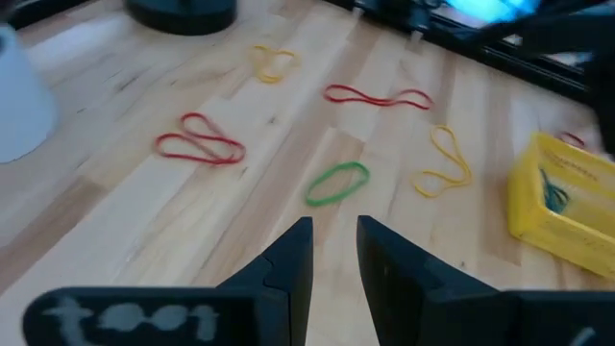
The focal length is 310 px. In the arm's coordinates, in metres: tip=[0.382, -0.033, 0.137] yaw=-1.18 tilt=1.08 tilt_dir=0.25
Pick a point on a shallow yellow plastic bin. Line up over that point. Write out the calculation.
Shallow yellow plastic bin: at (573, 234)
Spot straight below the gripper: (275, 336)
Gap right in the image ≈ 0.243 m
Gap up in the image ≈ 0.078 m
Image right, in the arm's axes = (cos(yaw), sin(yaw)) = (cos(-1.18), sin(-1.18)) = (0.381, -0.925)
Image up, in the arm's axes = (-sin(yaw), cos(yaw)) = (0.925, 0.381)
Move = gap right × image right + gap up × image up = 0.243 × (0.381, -0.925) + 0.078 × (0.925, 0.381) = (0.165, -0.195) m
Target = tip + move = (0.382, -0.033) + (0.165, -0.195) = (0.547, -0.228) m
Length of the move = √(0.165² + (-0.195)²) = 0.255 m
Lined up already (within 0.02 m)? 0.255 ≥ 0.02, so no
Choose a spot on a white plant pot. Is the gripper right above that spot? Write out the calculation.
White plant pot: at (29, 111)
Spot straight below the gripper: (275, 336)
Gap right in the image ≈ -0.215 m
Gap up in the image ≈ 0.145 m
Image right, in the arm's axes = (cos(yaw), sin(yaw)) = (cos(-1.18), sin(-1.18)) = (0.381, -0.925)
Image up, in the arm's axes = (-sin(yaw), cos(yaw)) = (0.925, 0.381)
Move = gap right × image right + gap up × image up = -0.215 × (0.381, -0.925) + 0.145 × (0.925, 0.381) = (0.052, 0.254) m
Target = tip + move = (0.382, -0.033) + (0.052, 0.254) = (0.434, 0.221) m
Length of the move = √(0.052² + 0.254²) = 0.259 m
Lined up (within 0.02 m)? 0.259 ≥ 0.02, so no
